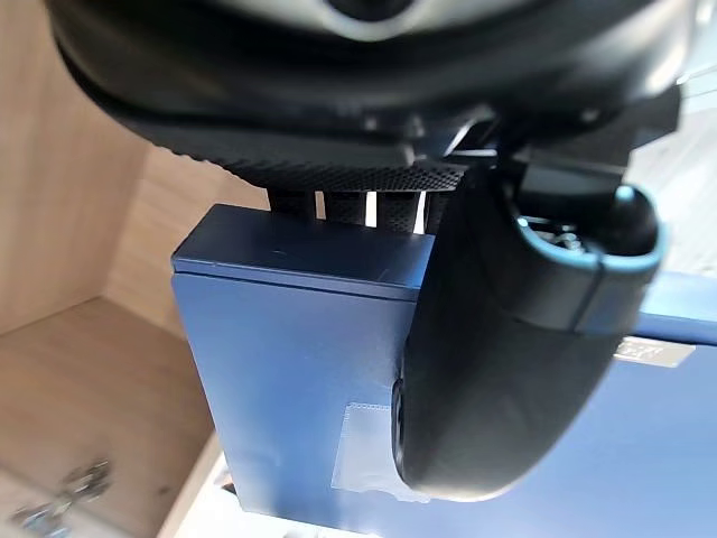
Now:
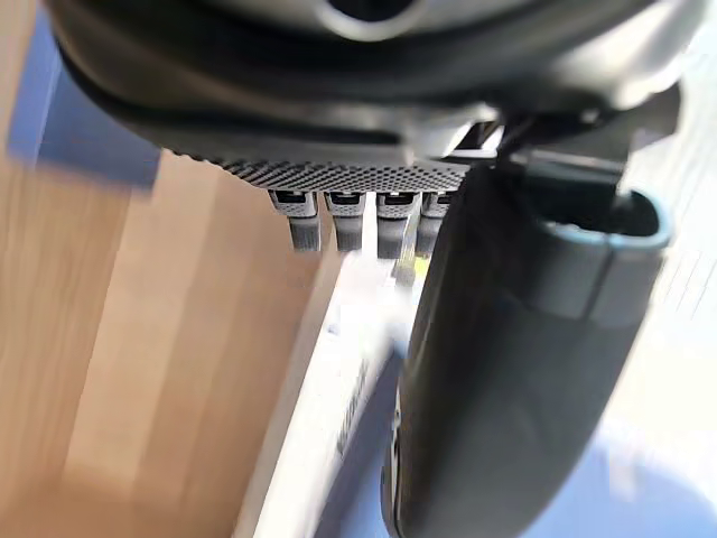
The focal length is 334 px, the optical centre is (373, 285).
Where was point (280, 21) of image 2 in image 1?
on the gripper
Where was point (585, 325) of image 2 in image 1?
on the gripper
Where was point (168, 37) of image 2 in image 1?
on the gripper
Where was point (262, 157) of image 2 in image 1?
on the gripper
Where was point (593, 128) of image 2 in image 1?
on the gripper
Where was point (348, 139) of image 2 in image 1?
on the gripper
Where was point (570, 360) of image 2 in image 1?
on the gripper
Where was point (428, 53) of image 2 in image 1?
on the gripper
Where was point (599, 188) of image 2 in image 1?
on the gripper
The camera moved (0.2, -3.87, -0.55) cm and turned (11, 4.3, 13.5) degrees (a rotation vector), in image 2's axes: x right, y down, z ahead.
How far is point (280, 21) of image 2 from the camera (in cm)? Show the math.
Match in image 1: it moves with the camera, so can't triangulate
Depth ≈ 3.9 cm
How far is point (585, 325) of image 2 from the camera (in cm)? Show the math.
Match in image 1: it moves with the camera, so can't triangulate
Depth ≈ 4.2 cm
